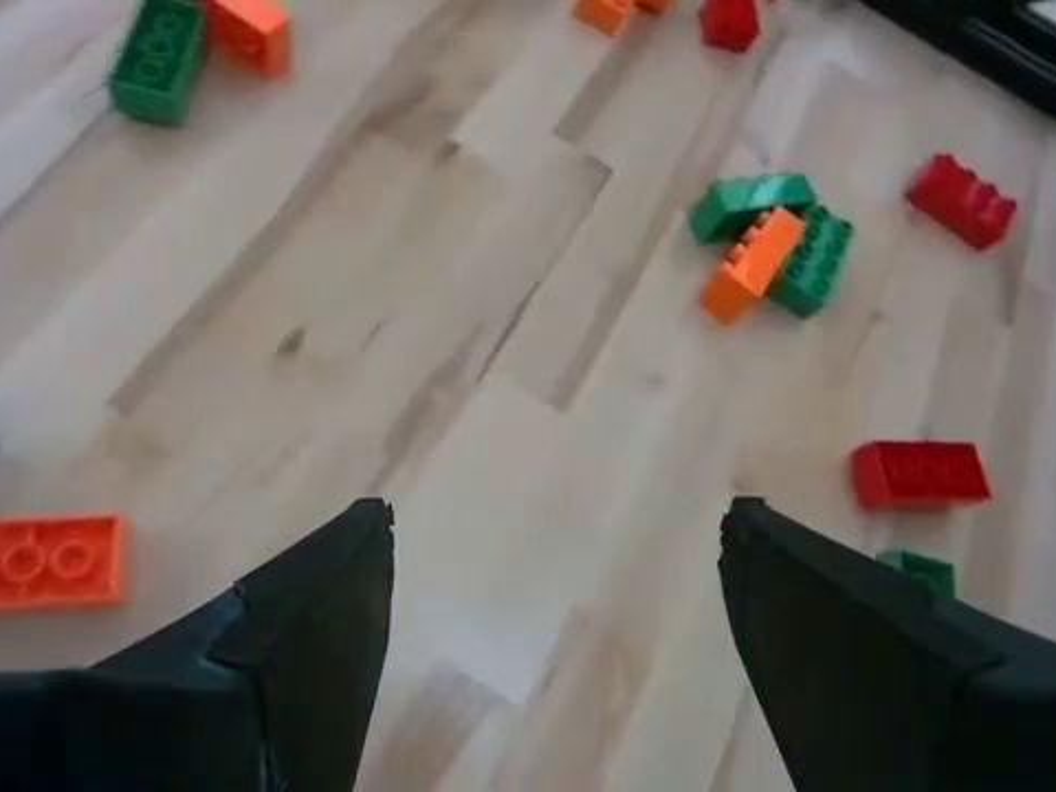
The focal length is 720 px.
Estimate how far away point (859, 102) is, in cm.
49.3
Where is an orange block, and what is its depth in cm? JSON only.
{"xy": [18, 559], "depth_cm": 25.7}
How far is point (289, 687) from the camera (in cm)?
6.5
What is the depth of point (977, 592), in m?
0.367
